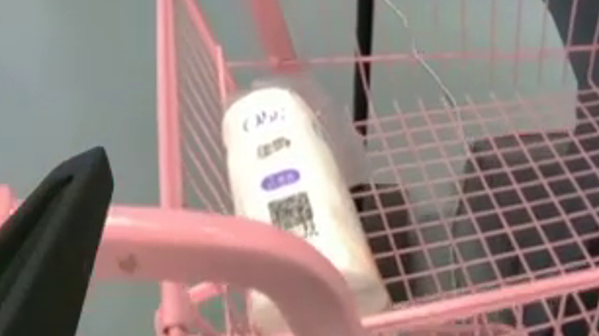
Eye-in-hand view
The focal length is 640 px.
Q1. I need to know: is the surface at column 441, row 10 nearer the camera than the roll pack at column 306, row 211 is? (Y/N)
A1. N

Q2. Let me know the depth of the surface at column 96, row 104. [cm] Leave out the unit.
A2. 150.6

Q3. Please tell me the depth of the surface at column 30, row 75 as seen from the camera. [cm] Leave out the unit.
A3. 157.4

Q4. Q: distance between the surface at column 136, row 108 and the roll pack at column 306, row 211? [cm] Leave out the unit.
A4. 119.4

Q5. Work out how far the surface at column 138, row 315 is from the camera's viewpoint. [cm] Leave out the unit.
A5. 109.7

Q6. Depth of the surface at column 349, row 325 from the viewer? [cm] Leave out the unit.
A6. 25.2

